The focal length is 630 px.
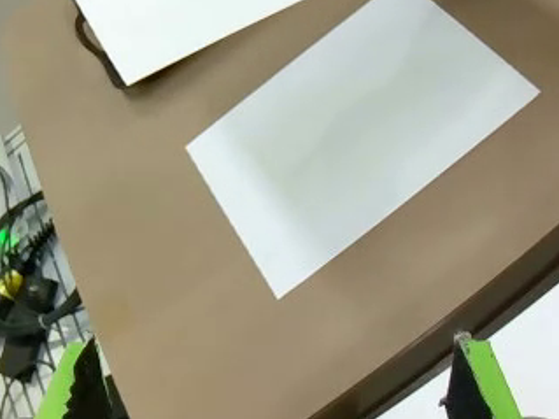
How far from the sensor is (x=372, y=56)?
0.61m

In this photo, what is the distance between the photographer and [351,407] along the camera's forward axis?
0.47m

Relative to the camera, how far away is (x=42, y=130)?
2.562 ft

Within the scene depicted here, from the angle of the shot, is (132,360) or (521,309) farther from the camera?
(132,360)

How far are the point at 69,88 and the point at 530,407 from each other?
2.176 ft

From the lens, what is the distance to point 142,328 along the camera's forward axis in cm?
59.7

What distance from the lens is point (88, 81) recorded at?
0.78m

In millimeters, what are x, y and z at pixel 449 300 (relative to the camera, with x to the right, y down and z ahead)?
(135, 74, 488)

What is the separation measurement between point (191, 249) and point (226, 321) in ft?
0.28

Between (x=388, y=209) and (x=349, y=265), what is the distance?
5.9 centimetres

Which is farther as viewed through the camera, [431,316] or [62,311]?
[62,311]

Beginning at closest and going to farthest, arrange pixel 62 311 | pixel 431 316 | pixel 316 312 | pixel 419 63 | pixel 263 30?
pixel 431 316 < pixel 316 312 < pixel 419 63 < pixel 263 30 < pixel 62 311

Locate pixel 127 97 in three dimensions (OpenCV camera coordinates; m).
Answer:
(-0.184, -0.134, 0.736)

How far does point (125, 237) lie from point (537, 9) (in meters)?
0.48

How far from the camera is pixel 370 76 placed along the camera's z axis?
1.972 feet

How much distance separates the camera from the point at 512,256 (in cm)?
47.9

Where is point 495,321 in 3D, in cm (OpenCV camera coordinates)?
(16.4, 8.7, 45.8)

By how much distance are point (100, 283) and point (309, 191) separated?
0.794 feet

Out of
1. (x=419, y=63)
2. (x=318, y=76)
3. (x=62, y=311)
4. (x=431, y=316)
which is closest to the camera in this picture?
(x=431, y=316)

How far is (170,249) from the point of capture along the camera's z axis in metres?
0.62

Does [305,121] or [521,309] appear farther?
[305,121]

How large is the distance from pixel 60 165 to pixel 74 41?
0.20 m

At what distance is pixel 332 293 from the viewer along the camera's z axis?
533 mm
